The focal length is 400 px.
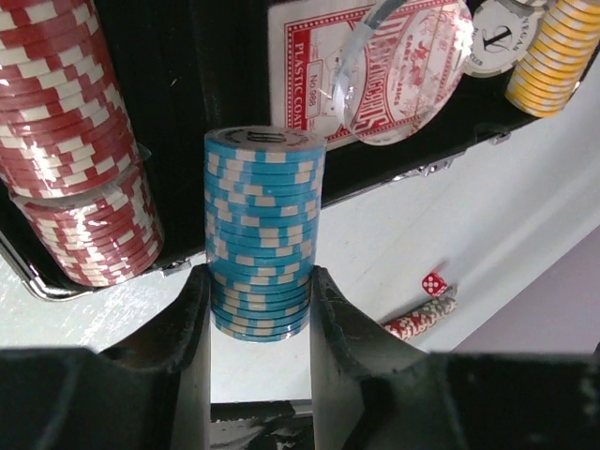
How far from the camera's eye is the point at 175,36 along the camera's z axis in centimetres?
13.1

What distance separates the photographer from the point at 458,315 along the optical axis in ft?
1.855

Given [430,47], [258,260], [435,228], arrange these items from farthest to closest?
[435,228] → [430,47] → [258,260]

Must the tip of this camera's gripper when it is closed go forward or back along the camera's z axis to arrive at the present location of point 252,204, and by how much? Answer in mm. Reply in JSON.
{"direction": "back", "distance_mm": 37}

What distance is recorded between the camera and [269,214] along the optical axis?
113mm

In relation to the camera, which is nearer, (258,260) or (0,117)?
(0,117)

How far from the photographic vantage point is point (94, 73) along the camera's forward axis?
0.096 meters

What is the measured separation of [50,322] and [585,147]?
46.5cm

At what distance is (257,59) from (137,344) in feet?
0.334

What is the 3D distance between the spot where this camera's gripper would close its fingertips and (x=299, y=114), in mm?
64

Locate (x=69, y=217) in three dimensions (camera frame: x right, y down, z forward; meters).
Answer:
(-0.067, -0.002, 0.112)

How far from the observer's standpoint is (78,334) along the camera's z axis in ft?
0.693

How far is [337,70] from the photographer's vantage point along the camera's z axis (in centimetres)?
15.4

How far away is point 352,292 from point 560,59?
21.6 centimetres

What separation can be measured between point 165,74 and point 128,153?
37 mm

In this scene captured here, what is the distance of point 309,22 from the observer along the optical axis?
0.448ft

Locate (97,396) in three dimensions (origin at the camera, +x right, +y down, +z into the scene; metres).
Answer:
(-0.016, 0.014, 0.031)

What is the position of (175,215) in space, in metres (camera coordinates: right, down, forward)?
(-0.049, -0.004, 0.156)

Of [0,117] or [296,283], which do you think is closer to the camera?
[0,117]

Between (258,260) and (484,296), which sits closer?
(258,260)

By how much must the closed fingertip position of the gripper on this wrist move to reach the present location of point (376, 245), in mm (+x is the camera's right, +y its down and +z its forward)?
(71, -2, 168)

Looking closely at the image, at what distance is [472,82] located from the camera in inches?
8.45

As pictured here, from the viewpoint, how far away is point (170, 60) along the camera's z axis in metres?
0.135

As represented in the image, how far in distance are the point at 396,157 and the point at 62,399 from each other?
0.182 m

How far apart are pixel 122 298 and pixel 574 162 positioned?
429 millimetres

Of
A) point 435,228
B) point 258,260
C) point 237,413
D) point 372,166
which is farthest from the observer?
point 435,228

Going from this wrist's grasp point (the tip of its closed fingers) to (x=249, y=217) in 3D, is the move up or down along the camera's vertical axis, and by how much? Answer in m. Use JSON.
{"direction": "up", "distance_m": 0.020}
